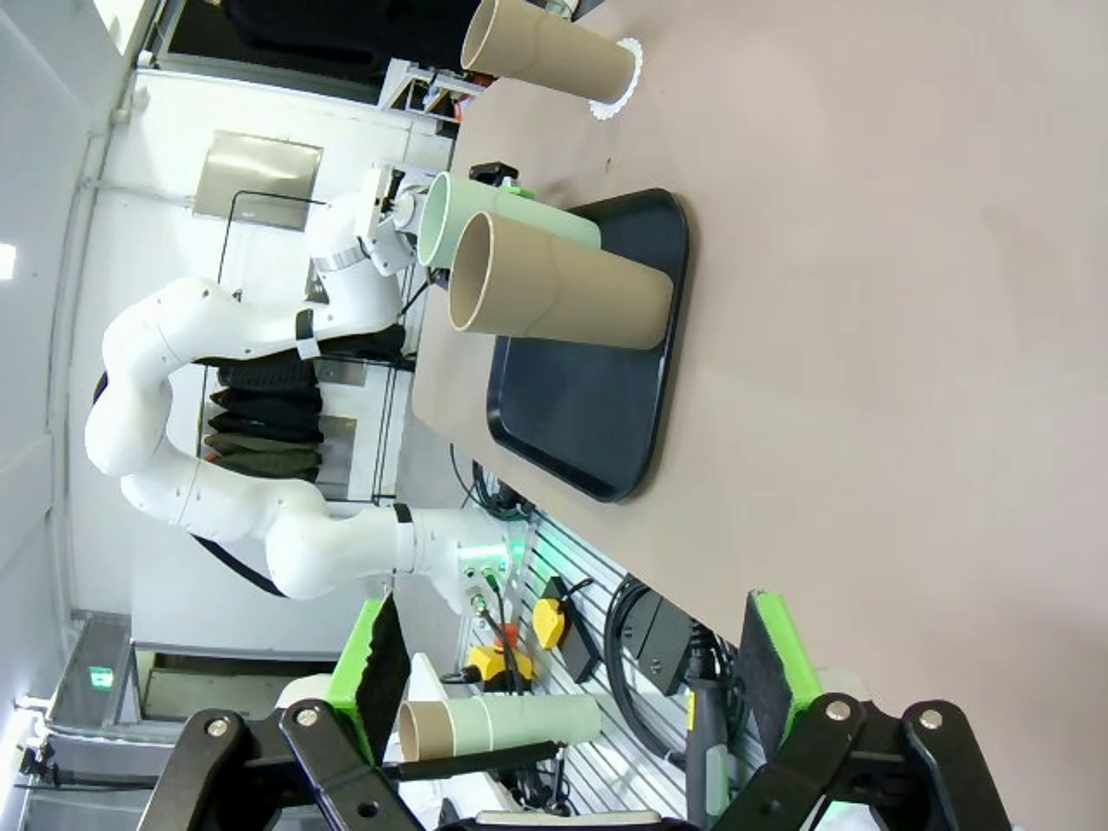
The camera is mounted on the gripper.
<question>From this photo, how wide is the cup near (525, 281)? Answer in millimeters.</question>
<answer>I'd say 72 millimeters.</answer>
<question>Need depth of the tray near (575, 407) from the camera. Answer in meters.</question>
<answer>That's 0.597 meters.</answer>
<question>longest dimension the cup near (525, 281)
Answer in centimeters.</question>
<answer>My estimate is 16.7 centimeters.</answer>
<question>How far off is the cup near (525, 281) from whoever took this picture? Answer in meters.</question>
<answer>Somewhere near 0.402 meters.</answer>
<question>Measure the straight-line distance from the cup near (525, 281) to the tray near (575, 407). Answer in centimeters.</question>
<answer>My estimate is 21.3 centimeters.</answer>
